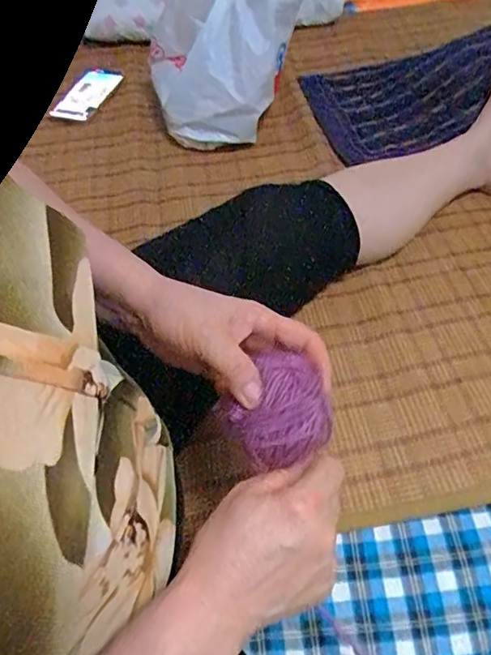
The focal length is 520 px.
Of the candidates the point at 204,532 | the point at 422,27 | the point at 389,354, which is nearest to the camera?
the point at 204,532

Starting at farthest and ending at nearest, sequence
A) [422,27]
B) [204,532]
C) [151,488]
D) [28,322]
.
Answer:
[422,27], [151,488], [204,532], [28,322]

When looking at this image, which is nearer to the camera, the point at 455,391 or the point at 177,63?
the point at 455,391

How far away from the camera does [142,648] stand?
0.876 ft

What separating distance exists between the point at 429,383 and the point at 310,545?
0.285 m

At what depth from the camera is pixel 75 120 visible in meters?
0.871

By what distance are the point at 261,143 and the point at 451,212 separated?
316mm

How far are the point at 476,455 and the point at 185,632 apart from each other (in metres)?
0.323

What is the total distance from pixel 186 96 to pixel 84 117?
212 mm

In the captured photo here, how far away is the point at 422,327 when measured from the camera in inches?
23.01

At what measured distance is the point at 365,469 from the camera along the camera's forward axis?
0.482 meters

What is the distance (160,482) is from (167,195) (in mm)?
487

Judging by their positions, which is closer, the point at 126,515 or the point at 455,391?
the point at 126,515

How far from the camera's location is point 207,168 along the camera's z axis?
2.626ft

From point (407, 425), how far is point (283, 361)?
0.224 m

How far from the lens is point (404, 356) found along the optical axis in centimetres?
55.4

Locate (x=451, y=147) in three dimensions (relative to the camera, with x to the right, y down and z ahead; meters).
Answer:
(0.284, -0.248, 0.714)

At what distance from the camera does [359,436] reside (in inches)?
19.75

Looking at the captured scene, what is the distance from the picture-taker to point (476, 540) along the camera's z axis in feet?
1.437

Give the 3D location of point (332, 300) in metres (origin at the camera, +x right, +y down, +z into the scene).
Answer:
(0.103, -0.032, 0.615)

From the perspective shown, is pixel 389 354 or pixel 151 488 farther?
pixel 389 354

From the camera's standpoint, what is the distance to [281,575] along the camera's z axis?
298mm

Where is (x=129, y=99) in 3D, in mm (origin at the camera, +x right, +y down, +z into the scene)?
(-205, -403, 915)
